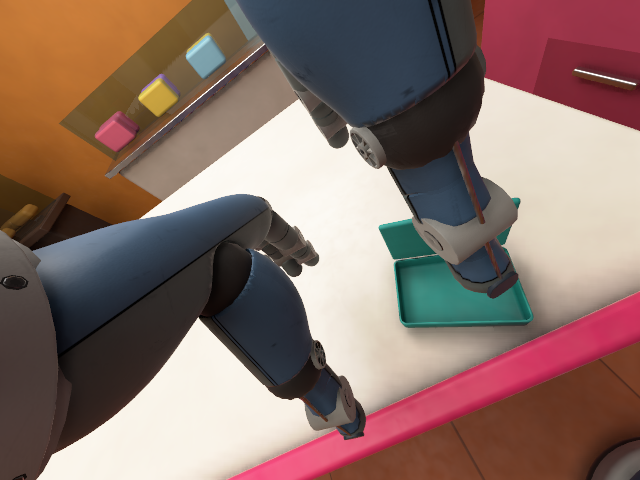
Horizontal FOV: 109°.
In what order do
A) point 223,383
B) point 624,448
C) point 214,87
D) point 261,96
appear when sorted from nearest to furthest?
point 223,383, point 624,448, point 214,87, point 261,96

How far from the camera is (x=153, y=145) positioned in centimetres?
203.4

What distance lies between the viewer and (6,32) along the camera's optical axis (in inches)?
67.65

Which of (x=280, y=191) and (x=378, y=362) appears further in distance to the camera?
(x=280, y=191)

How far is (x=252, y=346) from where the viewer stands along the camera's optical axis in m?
0.12

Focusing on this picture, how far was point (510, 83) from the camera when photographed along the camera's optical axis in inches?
52.44

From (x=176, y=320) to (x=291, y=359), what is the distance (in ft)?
0.22

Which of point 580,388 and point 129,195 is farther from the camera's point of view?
point 129,195

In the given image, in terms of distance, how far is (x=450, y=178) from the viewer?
0.08 m

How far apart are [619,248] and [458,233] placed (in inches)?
14.37

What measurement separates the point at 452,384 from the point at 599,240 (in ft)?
0.87

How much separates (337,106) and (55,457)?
0.96 m

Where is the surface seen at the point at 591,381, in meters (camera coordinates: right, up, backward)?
(1.001, -0.521, -0.843)

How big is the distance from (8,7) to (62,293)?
3.18 m

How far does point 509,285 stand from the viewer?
0.11 m

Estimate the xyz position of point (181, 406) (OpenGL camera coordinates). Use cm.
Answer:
(-27.4, -33.0, -45.3)

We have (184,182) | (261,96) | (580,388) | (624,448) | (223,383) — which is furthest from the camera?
(184,182)

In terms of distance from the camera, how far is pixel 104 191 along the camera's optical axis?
8.932 feet

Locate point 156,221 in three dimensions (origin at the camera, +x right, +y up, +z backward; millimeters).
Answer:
(-67, 8, -94)

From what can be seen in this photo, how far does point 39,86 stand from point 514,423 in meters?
3.90

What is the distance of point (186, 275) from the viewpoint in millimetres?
87

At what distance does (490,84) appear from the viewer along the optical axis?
1.625 ft

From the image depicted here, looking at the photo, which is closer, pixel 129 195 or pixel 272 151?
pixel 272 151
